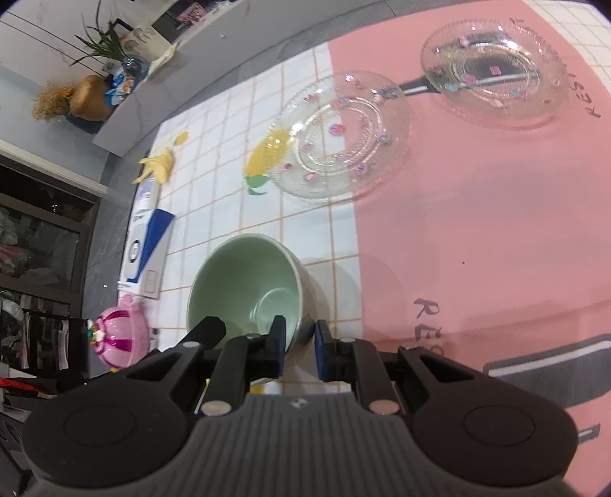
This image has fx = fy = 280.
depth from camera for the pale green bowl -> Approximately 20 cm.
pink mat visible? Return a boolean. -> true
